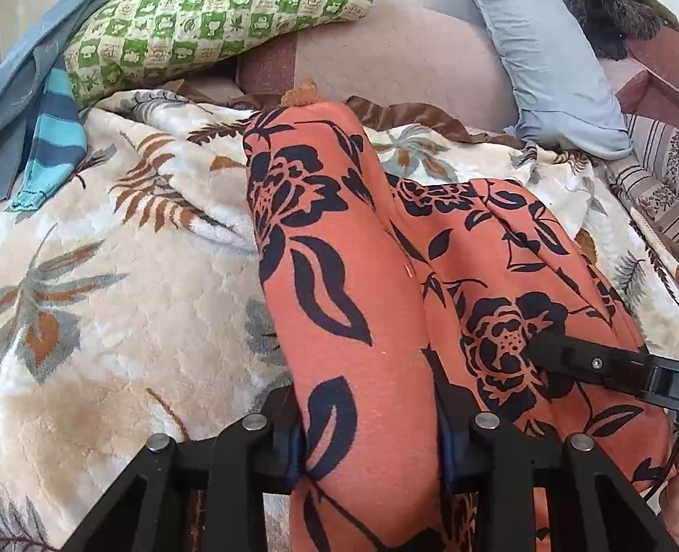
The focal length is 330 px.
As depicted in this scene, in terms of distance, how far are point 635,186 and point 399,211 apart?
724mm

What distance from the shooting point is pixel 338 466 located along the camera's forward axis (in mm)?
71

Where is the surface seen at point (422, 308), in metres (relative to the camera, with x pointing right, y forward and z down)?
(0.027, 0.104, 0.011)

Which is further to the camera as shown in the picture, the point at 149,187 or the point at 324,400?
the point at 149,187

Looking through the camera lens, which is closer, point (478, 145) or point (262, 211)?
point (262, 211)

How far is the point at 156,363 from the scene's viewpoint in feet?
0.558

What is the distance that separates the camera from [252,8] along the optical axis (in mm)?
339

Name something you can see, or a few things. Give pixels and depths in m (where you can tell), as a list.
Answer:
- grey-blue pillow (537, 50): 0.414 m
- green checked pillow (219, 13)

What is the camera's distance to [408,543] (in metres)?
0.063

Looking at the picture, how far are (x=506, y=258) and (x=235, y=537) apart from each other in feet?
0.576

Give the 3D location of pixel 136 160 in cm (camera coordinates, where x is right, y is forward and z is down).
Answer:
(-21.7, 28.1, -12.0)

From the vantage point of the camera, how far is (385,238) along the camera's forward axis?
0.108 m

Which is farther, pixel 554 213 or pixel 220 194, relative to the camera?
pixel 554 213

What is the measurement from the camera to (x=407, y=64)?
0.490 metres

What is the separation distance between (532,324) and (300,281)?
12.3 centimetres

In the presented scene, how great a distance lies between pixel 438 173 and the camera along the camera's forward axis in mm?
370

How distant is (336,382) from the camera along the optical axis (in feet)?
0.267

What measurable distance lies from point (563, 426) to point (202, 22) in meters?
0.565
